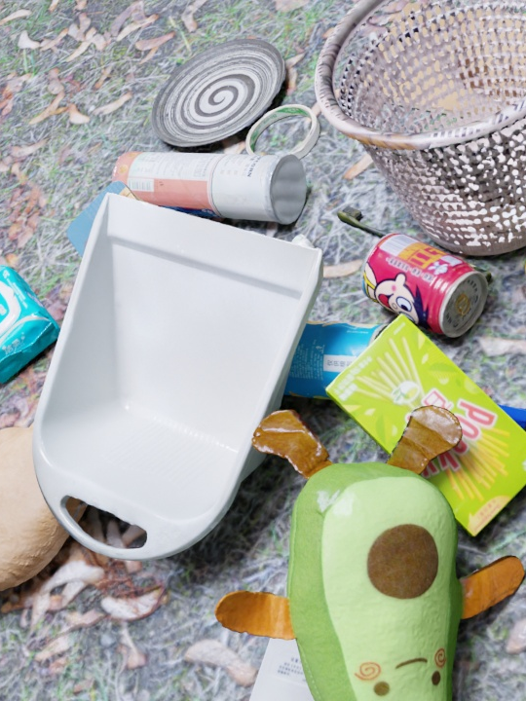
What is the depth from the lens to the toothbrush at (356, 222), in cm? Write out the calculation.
Edge pixels: (338, 211), (492, 278)
True size across the line of sight ≈ 15.9 cm
Apparent size = √((492 − 338)² + (278 − 211)²) = 168 px
Focal length ≈ 890 px
Depth = focal length × true size / apparent size = 890 × 15.9 / 168 = 84.2 cm
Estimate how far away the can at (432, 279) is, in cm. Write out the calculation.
Edge pixels: (366, 258), (483, 311)
True size across the line of sight ≈ 11.1 cm
Apparent size = √((483 − 366)² + (311 − 258)²) = 128 px
Depth = focal length × true size / apparent size = 890 × 11.1 / 128 = 77.2 cm
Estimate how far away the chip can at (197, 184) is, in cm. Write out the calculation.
Edge pixels: (113, 179), (306, 184)
True size across the line of sight ≈ 20.8 cm
Apparent size = √((306 − 113)² + (184 − 179)²) = 193 px
Depth = focal length × true size / apparent size = 890 × 20.8 / 193 = 95.9 cm
